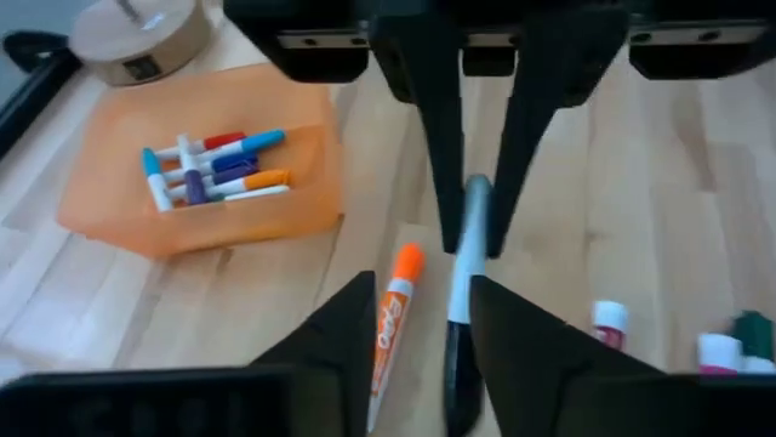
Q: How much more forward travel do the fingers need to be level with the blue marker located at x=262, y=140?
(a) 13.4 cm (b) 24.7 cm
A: (b)
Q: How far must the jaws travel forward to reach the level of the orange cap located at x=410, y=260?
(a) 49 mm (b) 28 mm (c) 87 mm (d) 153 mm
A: (d)
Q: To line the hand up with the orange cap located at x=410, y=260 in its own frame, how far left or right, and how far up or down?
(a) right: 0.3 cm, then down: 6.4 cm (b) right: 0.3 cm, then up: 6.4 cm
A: (a)
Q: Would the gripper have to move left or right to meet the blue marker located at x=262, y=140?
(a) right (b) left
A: (b)
